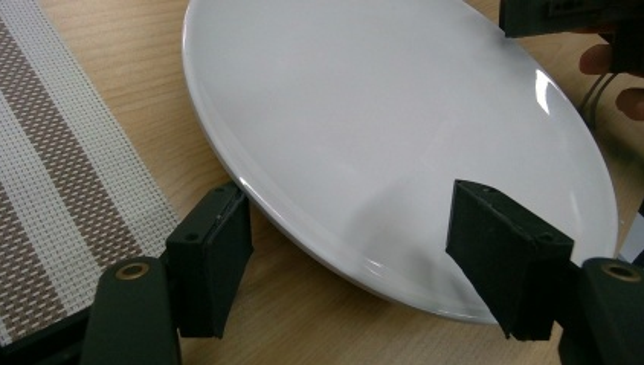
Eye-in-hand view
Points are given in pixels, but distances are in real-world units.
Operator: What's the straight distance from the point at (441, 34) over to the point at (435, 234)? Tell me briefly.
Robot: Just about 14.2 cm.
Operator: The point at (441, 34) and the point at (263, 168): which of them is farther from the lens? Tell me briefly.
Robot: Looks like the point at (441, 34).
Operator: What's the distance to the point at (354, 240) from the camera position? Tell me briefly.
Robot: Estimated at 9.8 cm.
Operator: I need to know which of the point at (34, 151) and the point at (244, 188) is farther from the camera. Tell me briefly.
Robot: The point at (34, 151), I'd say.
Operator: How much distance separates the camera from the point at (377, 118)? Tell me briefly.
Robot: Estimated at 15.0 cm.
